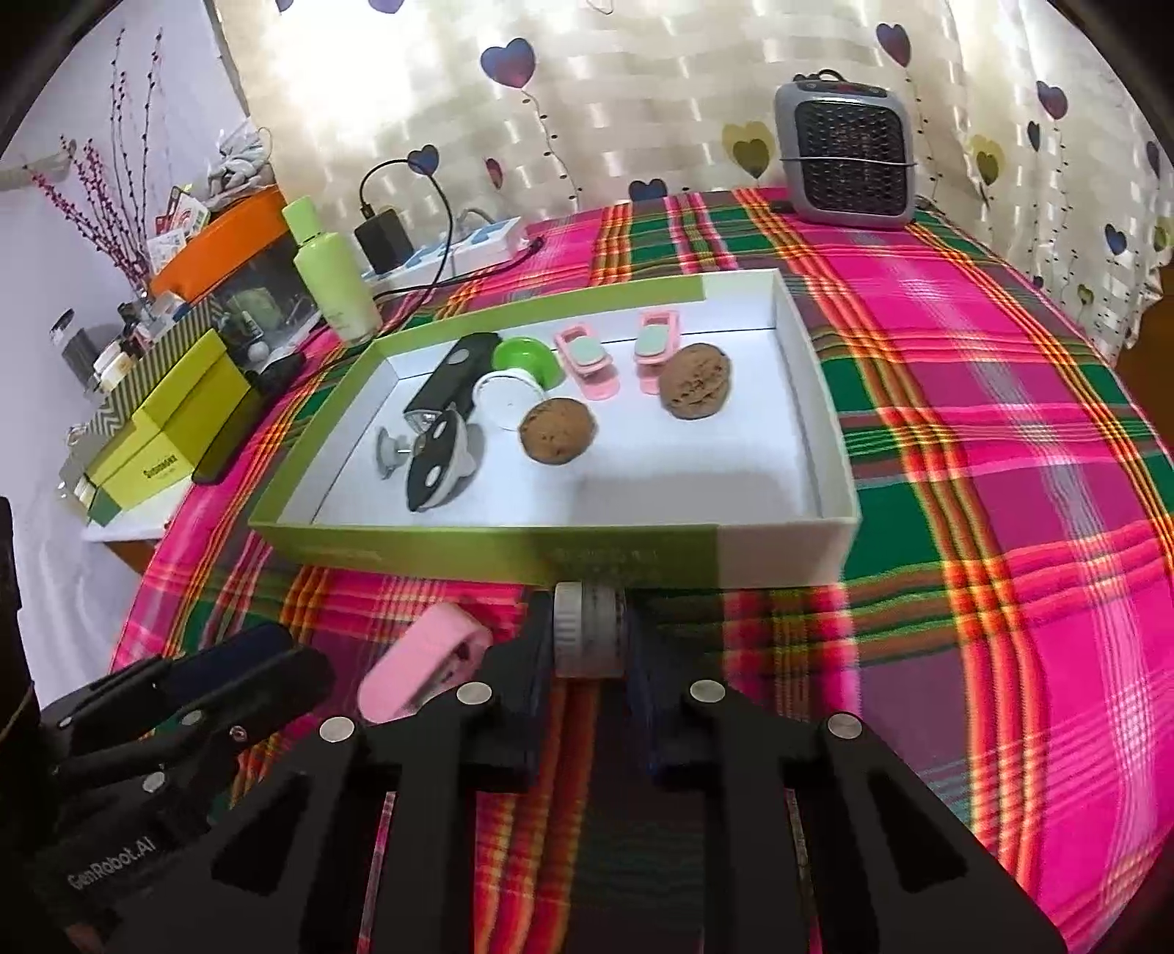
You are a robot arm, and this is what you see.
Would you say the pink clip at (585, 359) is wider than 1.2 inches? (Y/N) -> N
Across the image, toward the pink clip, which way does the small grey heater need to go? Left or right? -> Left
Answer up or down. In the frame, which way is the small grey heater from the shallow green-and-white box at (743, 494)? -> Up
The small grey heater is the goal; which way does the shallow green-and-white box at (743, 494) move relative to the camera: farther or closer? -> Farther
which way does the small grey heater move in the image to get to the pink clip, up or down? -> Down
